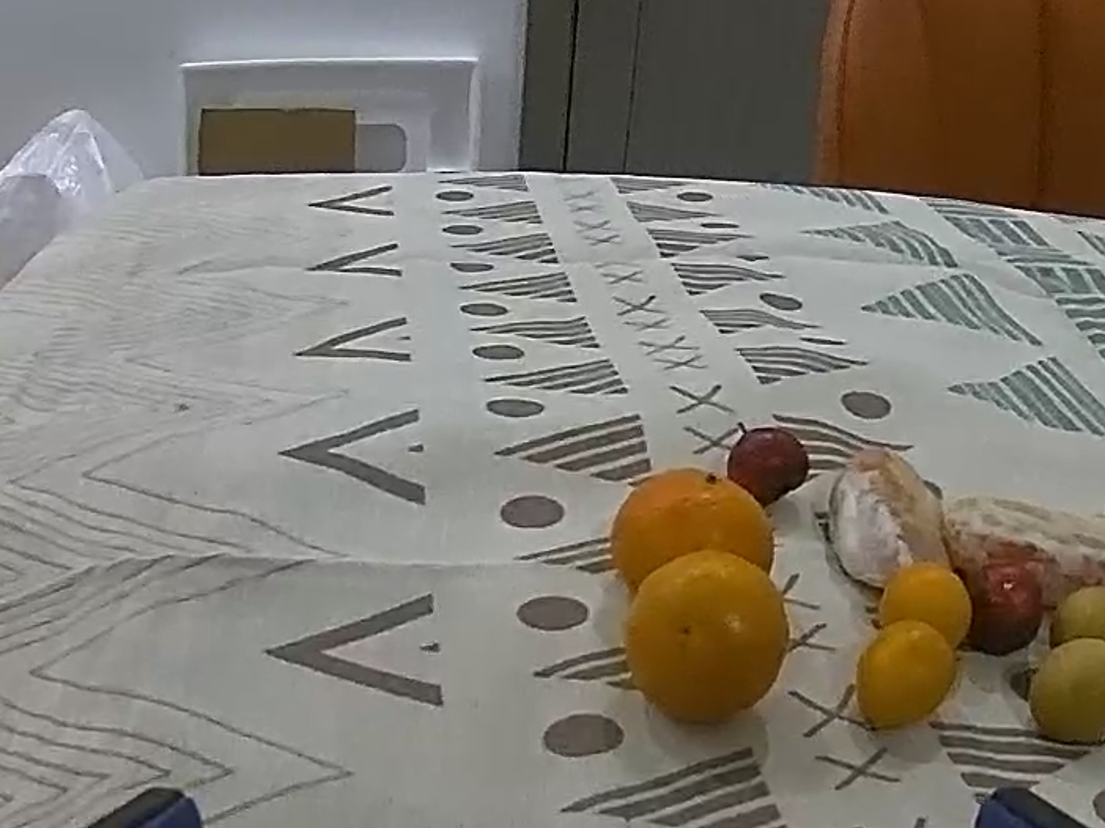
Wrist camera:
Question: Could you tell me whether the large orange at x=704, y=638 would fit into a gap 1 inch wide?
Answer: No.

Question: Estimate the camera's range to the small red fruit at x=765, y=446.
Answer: 14.0 inches.

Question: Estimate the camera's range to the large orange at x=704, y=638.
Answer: 10.5 inches.

